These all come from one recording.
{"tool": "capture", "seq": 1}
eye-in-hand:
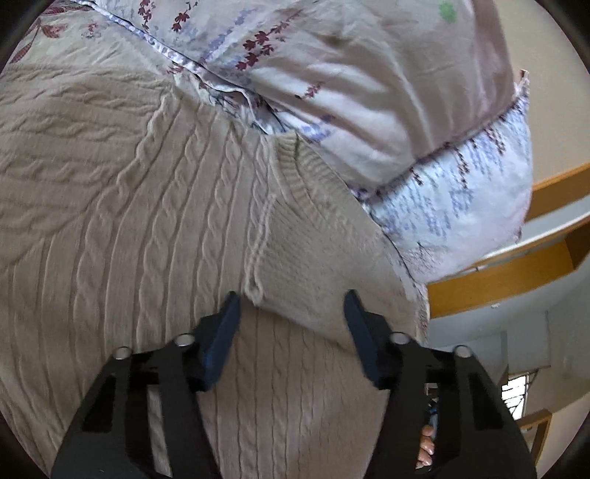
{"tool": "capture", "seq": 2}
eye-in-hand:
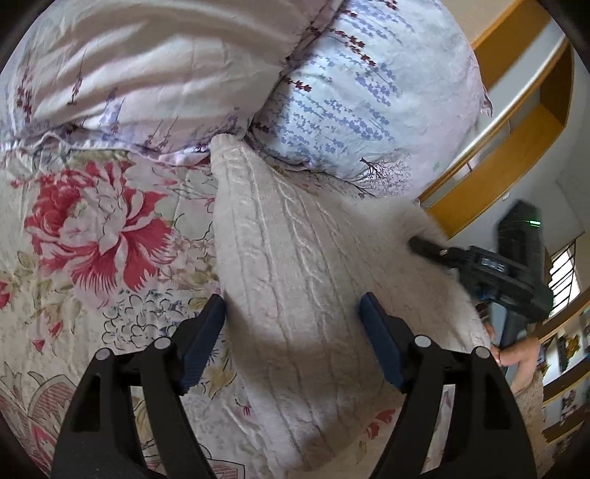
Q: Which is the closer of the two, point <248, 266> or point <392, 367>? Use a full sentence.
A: Measured from the camera, the closer of point <248, 266> and point <392, 367> is point <392, 367>.
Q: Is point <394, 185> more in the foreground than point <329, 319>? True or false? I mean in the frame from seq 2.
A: false
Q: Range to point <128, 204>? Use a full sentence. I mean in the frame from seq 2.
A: The range from the camera to point <128, 204> is 0.130 m.
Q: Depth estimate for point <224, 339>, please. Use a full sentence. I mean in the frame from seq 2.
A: From where the picture was taken, point <224, 339> is about 0.121 m away.
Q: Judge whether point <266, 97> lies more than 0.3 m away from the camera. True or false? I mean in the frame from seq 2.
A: false
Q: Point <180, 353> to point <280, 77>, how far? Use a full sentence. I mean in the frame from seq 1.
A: The vector from point <180, 353> to point <280, 77> has a length of 0.184 m.
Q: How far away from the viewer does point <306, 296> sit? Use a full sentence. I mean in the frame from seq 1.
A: Point <306, 296> lies at roughly 0.171 m from the camera.
